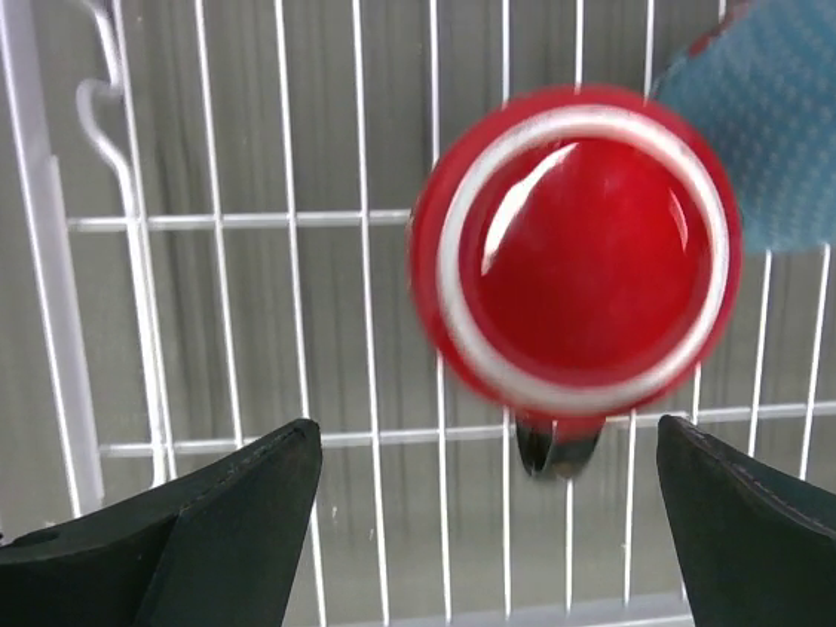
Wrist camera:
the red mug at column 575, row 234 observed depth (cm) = 13.5
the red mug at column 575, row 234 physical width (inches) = 3.1
